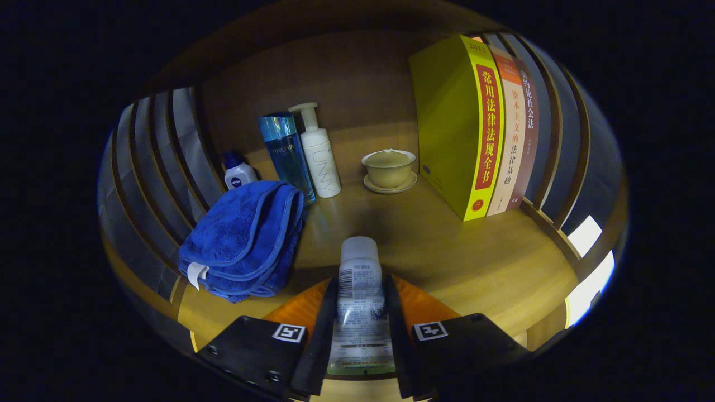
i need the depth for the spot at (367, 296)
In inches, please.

4.5 inches

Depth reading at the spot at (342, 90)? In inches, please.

9.4 inches

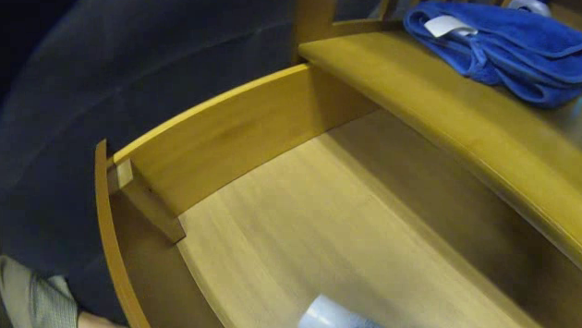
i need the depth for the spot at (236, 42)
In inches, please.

25.9 inches

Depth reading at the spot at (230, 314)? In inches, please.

8.7 inches

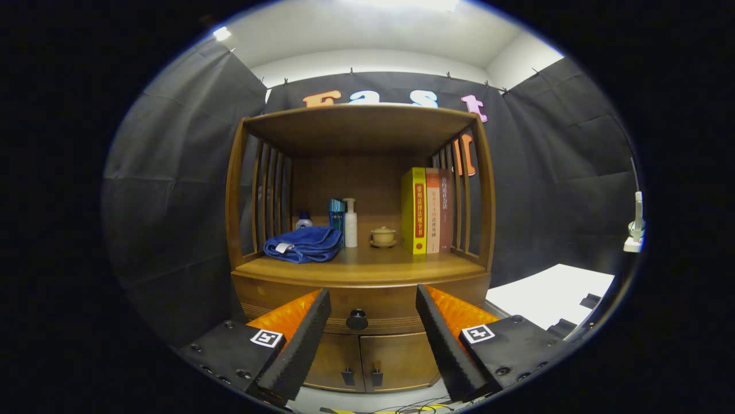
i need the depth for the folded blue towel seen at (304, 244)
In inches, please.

17.4 inches

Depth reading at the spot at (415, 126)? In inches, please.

17.4 inches

